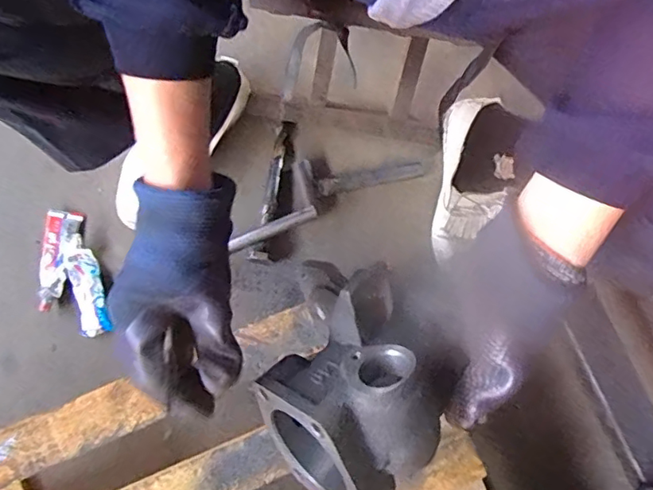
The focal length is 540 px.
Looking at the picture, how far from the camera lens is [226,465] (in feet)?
1.685

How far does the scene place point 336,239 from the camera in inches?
27.63

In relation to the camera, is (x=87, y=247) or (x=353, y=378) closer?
(x=353, y=378)

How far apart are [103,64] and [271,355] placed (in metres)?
0.302

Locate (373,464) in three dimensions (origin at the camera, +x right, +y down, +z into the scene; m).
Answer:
(0.029, 0.134, 0.327)

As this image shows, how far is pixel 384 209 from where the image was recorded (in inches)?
28.21

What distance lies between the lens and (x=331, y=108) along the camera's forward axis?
0.708 meters

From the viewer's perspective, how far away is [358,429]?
12.48 inches

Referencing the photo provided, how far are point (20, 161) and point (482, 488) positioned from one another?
0.682 meters

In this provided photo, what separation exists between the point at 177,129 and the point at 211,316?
0.113m

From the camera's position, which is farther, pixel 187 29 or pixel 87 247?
pixel 87 247

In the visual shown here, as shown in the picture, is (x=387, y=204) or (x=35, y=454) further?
(x=387, y=204)

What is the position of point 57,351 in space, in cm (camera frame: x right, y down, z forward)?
(-32.8, 13.0, 65.8)

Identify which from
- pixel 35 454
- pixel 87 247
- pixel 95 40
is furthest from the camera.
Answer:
pixel 87 247

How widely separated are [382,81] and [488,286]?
0.435 m

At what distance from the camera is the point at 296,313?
544 mm

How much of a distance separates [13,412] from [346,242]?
0.448 m

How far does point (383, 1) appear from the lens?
9.80 inches

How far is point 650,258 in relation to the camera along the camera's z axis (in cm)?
39.9

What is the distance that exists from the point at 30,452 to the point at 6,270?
0.268 meters

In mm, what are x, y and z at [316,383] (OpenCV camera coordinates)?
(-6, 89, 343)

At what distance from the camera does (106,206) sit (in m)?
0.685

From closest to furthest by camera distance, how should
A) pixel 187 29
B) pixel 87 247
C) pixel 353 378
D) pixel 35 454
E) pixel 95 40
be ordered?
pixel 187 29 → pixel 353 378 → pixel 95 40 → pixel 35 454 → pixel 87 247
